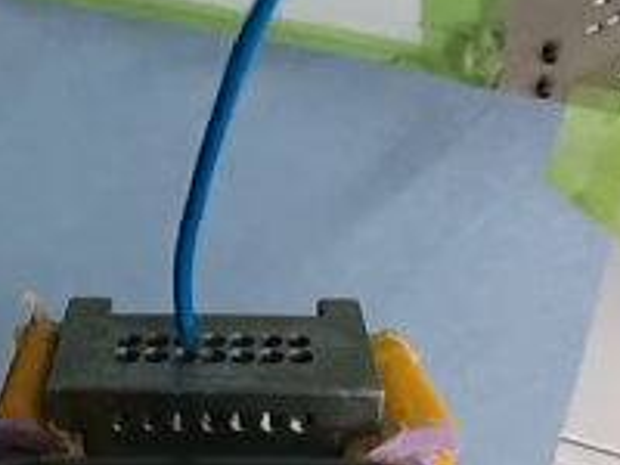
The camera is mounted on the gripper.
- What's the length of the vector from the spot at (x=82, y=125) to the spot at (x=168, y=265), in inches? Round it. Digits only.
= 6
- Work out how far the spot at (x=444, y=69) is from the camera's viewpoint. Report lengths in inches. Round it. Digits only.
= 23
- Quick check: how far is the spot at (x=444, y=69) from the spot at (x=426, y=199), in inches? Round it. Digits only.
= 8
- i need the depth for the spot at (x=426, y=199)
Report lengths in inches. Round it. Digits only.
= 30
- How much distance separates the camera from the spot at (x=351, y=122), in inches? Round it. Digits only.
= 29
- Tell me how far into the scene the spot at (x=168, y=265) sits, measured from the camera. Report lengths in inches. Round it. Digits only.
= 33
